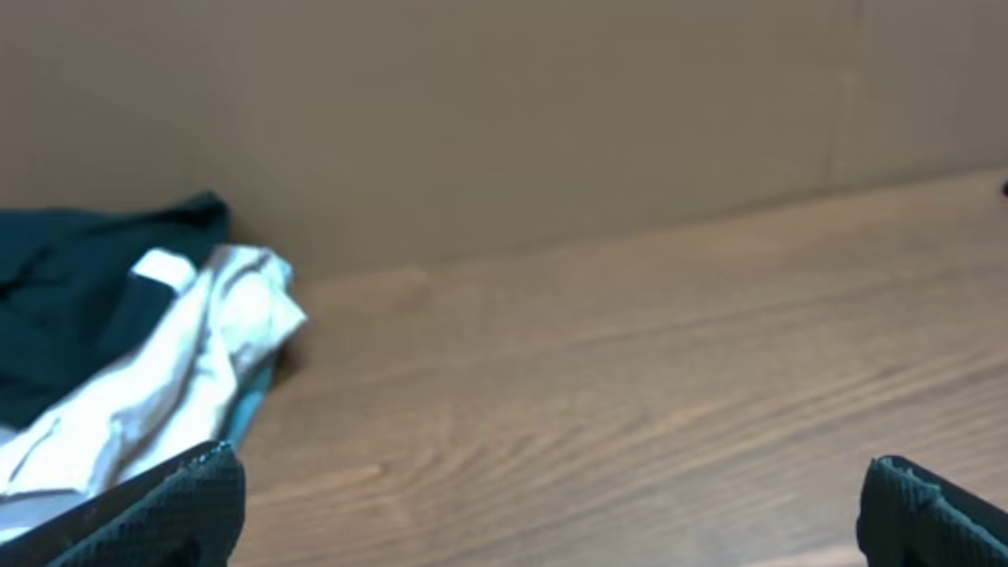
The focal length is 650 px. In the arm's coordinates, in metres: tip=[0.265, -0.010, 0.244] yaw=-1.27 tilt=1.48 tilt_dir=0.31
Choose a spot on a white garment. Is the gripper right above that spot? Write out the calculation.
White garment: pixel (4, 478)
Going straight down, the gripper lands: below the picture
Offset right in the picture ≈ -0.281 m
Offset up in the picture ≈ 0.144 m
Picture right, in the arm's axes = (cos(yaw), sin(yaw)) = (cos(-1.27), sin(-1.27)) = (0.296, -0.955)
Picture up, in the arm's axes = (-sin(yaw), cos(yaw)) = (0.955, 0.296)
Move = offset right * picture right + offset up * picture up = -0.281 * (0.296, -0.955) + 0.144 * (0.955, 0.296) = (0.054, 0.311) m
Goal = tip + move = (0.265, -0.010) + (0.054, 0.311) = (0.319, 0.301) m
Length of the move = sqrt(0.054^2 + 0.311^2) = 0.316 m
Lined up (within 0.02 m)? 0.316 >= 0.02, so no
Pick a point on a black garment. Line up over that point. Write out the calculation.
Black garment: pixel (40, 307)
Going straight down, the gripper lands: below the picture
Offset right in the picture ≈ -0.310 m
Offset up in the picture ≈ 0.235 m
Picture right, in the arm's axes = (cos(yaw), sin(yaw)) = (cos(-1.27), sin(-1.27)) = (0.296, -0.955)
Picture up, in the arm's axes = (-sin(yaw), cos(yaw)) = (0.955, 0.296)
Move = offset right * picture right + offset up * picture up = -0.310 * (0.296, -0.955) + 0.235 * (0.955, 0.296) = (0.133, 0.366) m
Goal = tip + move = (0.265, -0.010) + (0.133, 0.366) = (0.398, 0.356) m
Length of the move = sqrt(0.133^2 + 0.366^2) = 0.389 m
Already lined up (within 0.02 m)? 0.389 >= 0.02, so no
